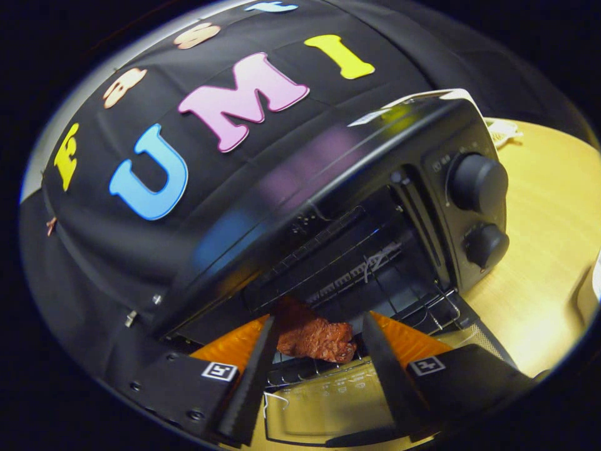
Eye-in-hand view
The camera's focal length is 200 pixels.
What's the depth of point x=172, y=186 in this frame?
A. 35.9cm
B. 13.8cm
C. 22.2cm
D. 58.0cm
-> D
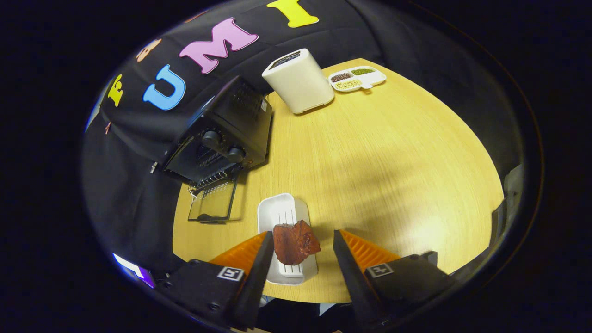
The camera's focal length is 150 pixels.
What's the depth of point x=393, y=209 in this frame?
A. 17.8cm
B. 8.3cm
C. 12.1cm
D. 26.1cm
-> A
